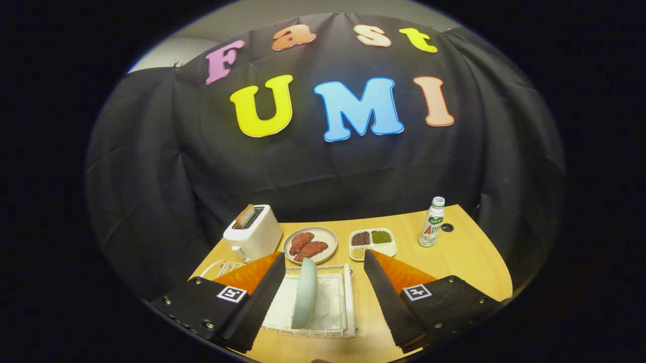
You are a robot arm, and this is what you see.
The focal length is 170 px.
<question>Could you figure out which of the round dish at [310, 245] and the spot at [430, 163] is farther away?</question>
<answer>spot at [430, 163]</answer>
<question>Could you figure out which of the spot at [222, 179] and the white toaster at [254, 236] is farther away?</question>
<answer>spot at [222, 179]</answer>
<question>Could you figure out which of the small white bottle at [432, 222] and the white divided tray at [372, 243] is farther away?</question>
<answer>white divided tray</answer>
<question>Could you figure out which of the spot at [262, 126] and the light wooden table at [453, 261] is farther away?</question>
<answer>spot at [262, 126]</answer>
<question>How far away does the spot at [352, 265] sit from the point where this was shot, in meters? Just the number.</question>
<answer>0.453</answer>
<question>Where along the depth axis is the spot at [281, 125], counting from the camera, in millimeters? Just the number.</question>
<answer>623</answer>
